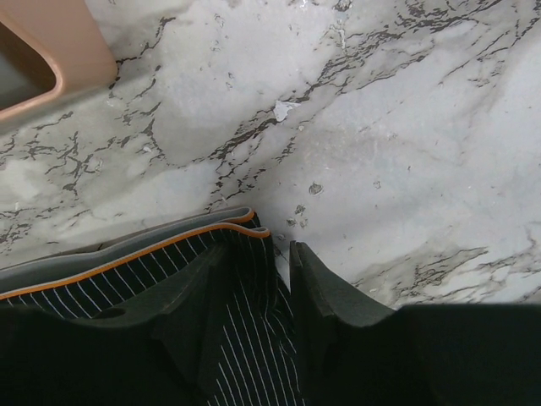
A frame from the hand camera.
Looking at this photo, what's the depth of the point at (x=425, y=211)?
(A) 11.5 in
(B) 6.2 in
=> (B)
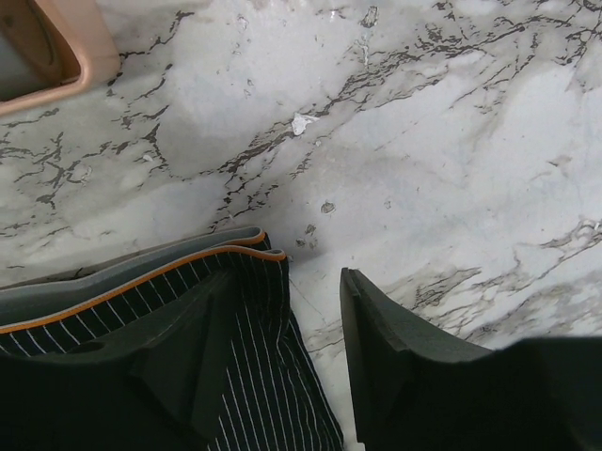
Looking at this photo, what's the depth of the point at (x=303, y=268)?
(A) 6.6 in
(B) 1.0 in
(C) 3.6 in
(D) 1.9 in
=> (A)
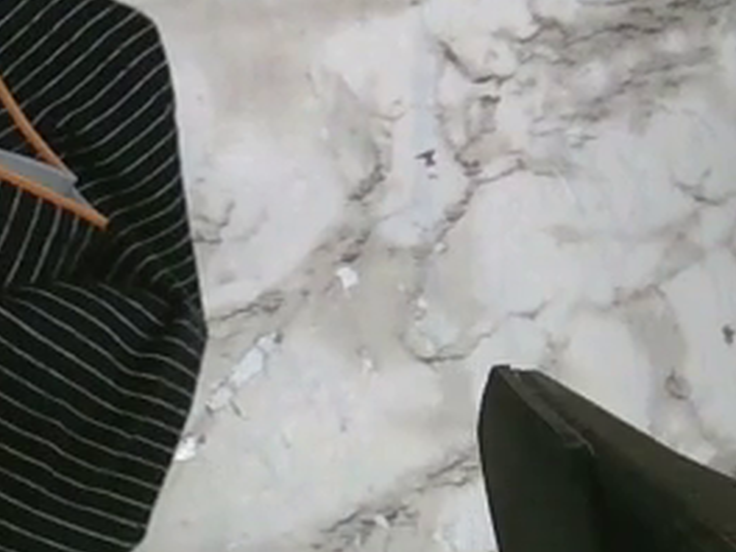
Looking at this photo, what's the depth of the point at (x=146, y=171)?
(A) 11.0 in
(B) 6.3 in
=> (A)
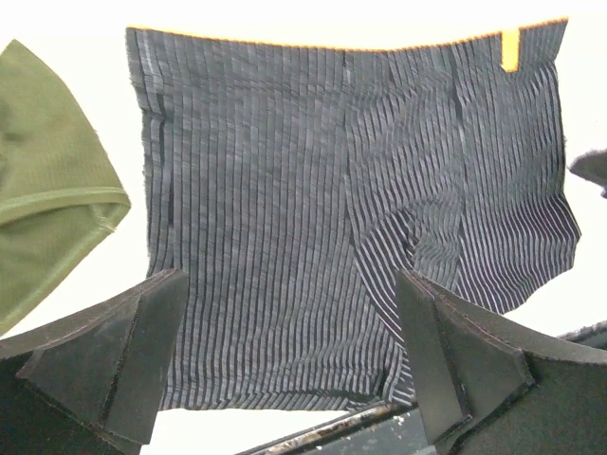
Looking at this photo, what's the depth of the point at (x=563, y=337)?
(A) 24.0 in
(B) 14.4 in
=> (B)
